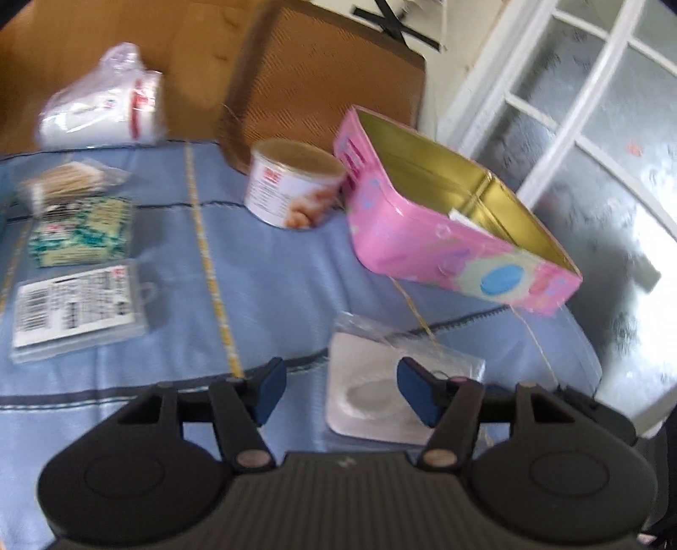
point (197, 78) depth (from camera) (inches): 12.9
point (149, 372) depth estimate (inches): 5.2
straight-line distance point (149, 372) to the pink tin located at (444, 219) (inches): 8.6
